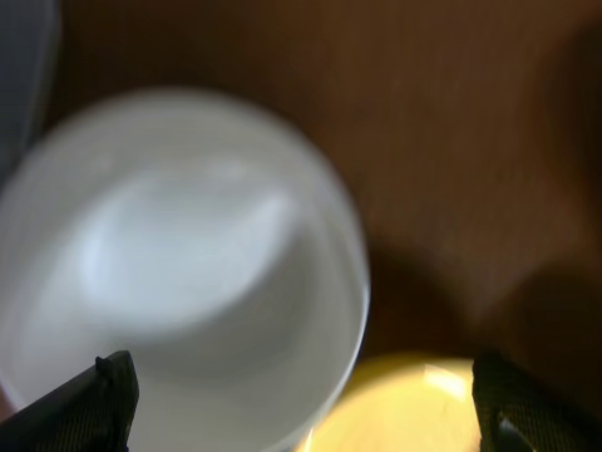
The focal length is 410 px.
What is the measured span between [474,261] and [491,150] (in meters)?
0.050

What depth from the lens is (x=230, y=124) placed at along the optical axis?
173 mm

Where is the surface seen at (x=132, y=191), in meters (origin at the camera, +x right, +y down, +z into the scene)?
(-0.071, -0.015, 0.170)

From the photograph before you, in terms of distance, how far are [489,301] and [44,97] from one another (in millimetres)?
211

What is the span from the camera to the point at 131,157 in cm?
16.7

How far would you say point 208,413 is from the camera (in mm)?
160

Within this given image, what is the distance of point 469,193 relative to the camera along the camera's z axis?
0.181 meters

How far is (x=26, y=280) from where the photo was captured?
139 mm

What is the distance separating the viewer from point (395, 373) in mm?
174

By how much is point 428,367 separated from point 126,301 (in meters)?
0.129

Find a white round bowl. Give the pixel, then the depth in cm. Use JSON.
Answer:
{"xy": [174, 252], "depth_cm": 17.1}

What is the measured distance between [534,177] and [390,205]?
0.068 m

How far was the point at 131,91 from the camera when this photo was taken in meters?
0.170

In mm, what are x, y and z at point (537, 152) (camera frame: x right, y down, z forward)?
(107, -33, 184)

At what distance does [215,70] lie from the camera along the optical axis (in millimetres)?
173
